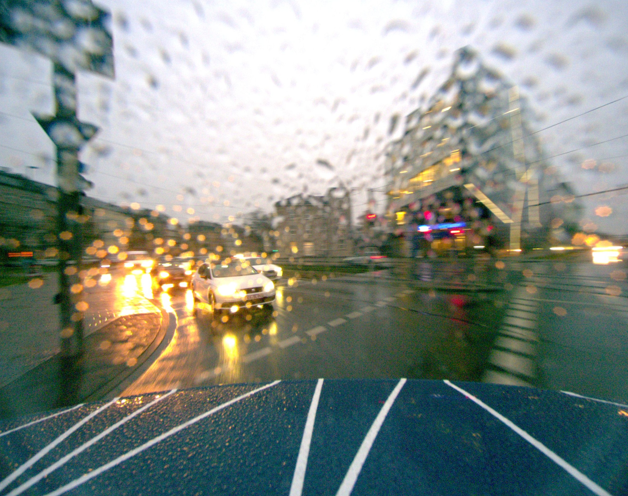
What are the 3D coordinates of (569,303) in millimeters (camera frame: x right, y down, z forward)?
(6835, 1479, 6268)

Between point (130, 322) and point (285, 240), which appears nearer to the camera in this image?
point (130, 322)

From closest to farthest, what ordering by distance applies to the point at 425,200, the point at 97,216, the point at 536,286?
the point at 536,286 → the point at 425,200 → the point at 97,216

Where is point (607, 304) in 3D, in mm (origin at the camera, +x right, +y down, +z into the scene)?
(7541, 1453, 5984)

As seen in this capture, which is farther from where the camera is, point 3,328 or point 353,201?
point 353,201

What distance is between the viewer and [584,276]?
11.4 meters

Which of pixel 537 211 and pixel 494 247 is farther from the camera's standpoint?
pixel 537 211

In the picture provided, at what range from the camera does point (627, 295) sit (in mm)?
6966

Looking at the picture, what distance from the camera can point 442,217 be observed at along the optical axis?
1598 inches

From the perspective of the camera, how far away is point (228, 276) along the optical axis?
9452 mm

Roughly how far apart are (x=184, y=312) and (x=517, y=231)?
4646 centimetres

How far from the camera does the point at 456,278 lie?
12.4m

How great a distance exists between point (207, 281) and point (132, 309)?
10.0 ft

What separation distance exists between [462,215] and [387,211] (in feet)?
42.5

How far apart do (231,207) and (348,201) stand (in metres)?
36.5

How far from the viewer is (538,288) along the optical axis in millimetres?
8485

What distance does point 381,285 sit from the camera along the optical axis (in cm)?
1085

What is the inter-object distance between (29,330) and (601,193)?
3237cm

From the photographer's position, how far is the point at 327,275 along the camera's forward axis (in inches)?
619

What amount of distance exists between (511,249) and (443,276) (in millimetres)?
30453

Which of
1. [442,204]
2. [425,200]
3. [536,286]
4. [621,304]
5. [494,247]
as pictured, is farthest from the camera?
[442,204]

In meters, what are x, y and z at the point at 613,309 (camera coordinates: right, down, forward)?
(7.15, 1.47, 5.55)

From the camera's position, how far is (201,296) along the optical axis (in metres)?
7.58
